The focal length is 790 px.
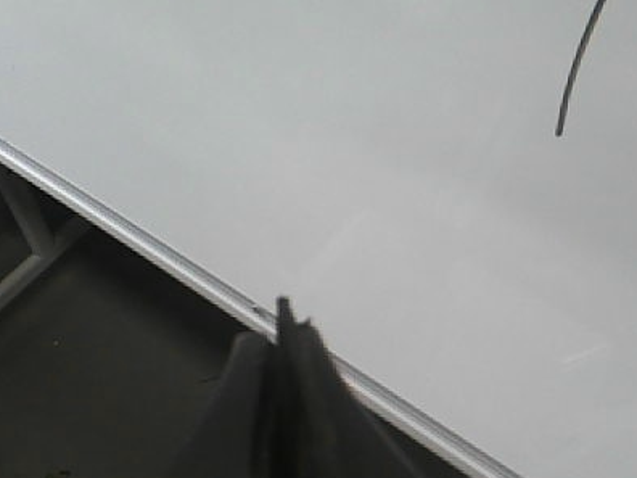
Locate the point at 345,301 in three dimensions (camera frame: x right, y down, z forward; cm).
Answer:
(1.5, 3.6, 46.9)

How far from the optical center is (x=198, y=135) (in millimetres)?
489

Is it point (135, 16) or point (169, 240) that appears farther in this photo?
point (169, 240)

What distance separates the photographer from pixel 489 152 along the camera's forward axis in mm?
394

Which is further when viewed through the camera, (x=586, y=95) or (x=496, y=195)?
(x=496, y=195)

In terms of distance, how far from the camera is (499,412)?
43.7cm

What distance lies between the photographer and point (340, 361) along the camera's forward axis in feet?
1.597

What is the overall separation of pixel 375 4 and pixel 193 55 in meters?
0.127

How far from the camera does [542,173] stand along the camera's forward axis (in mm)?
384

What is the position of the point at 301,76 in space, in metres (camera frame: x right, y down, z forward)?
(-0.009, -0.091, 0.437)

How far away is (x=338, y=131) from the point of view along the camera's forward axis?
1.428ft

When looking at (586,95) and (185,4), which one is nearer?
(586,95)

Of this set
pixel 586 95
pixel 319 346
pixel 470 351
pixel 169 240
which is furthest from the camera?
pixel 169 240

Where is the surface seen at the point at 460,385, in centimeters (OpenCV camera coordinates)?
(7.6, 7.9, 44.5)

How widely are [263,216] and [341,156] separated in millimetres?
70

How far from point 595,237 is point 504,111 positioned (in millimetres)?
72

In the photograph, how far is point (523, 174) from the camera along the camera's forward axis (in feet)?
1.277

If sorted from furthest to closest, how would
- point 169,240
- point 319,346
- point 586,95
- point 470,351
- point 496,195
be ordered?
point 169,240 > point 470,351 > point 496,195 > point 586,95 > point 319,346

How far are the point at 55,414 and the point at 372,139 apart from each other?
0.966 m

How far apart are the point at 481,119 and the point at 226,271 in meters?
0.200

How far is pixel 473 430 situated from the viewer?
0.449 m

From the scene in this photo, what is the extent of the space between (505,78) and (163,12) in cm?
21.6

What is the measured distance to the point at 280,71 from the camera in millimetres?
443
